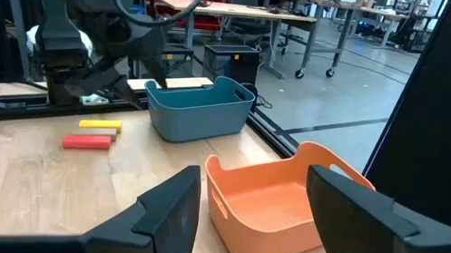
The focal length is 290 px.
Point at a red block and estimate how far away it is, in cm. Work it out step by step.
Location: (75, 141)
Edge pixels: (63, 142), (111, 142)
Size in pixels = 111 - 63 = 48 px
Actual size ≈ 7.6 cm
Distance = focal length * actual size / size in pixels = 290 * 7.6 / 48 = 45.9 cm
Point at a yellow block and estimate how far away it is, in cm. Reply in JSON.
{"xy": [85, 123], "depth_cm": 54.2}
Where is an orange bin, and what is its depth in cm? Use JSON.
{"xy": [261, 216], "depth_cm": 41.2}
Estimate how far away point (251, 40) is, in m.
4.07
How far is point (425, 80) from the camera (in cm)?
128.3
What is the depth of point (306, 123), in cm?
265.2
